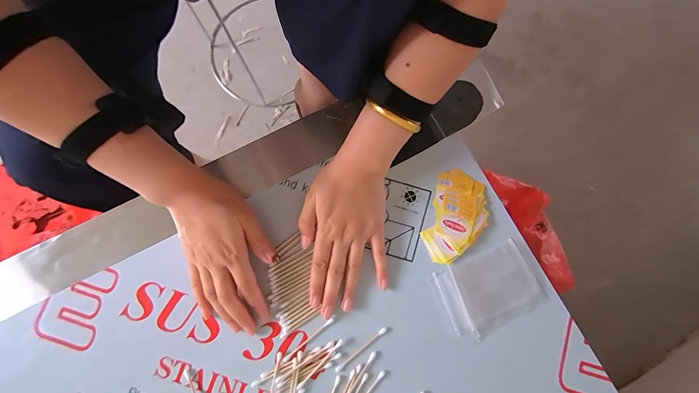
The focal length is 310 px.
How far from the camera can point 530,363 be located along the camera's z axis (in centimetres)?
35.5

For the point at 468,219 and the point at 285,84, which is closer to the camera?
the point at 468,219

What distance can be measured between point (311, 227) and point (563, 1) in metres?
1.145

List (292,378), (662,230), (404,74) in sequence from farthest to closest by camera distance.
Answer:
(662,230)
(292,378)
(404,74)

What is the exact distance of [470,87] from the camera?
1.322 ft

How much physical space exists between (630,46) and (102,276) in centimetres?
147.1

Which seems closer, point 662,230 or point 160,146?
point 160,146

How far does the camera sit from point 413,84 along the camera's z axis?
0.975ft

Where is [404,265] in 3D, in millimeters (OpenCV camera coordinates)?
(65, 82, 370)

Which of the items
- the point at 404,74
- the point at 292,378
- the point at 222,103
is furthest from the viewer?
the point at 222,103

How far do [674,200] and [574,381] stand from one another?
1.079 metres

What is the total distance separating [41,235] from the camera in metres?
0.774

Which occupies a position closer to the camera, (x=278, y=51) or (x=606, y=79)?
(x=278, y=51)

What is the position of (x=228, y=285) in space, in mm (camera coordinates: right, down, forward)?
(-128, 94, 329)

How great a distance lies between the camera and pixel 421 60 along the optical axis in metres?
0.280

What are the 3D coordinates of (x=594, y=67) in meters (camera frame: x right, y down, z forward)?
(0.852, -0.450, 1.082)

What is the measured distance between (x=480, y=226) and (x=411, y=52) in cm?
21.1

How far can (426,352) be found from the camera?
1.161 ft

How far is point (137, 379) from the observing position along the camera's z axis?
342 millimetres

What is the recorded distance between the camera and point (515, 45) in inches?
37.35

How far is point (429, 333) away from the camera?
14.03 inches

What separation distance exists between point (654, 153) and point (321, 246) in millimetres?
1286

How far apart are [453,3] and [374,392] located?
15.21 inches
